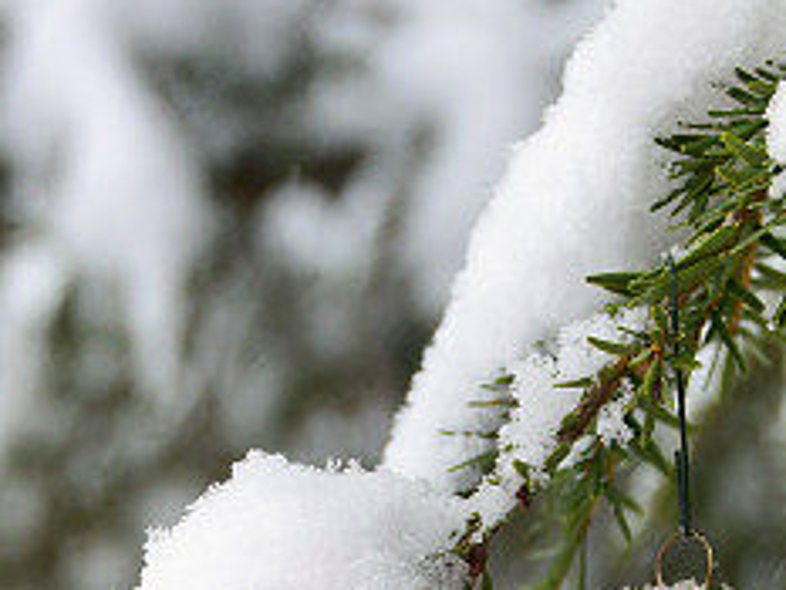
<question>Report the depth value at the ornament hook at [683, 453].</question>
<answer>Around 36.4 cm.</answer>
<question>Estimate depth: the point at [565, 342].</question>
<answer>Looks like 34.6 cm.</answer>
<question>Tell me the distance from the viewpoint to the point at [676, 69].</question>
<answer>Maybe 34.4 cm.</answer>
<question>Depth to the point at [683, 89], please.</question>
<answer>Approximately 34.4 cm.</answer>
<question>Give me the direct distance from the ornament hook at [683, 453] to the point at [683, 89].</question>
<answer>Around 4.6 cm, point to point.</answer>
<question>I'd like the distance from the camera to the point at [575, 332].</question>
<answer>About 34.6 cm.</answer>
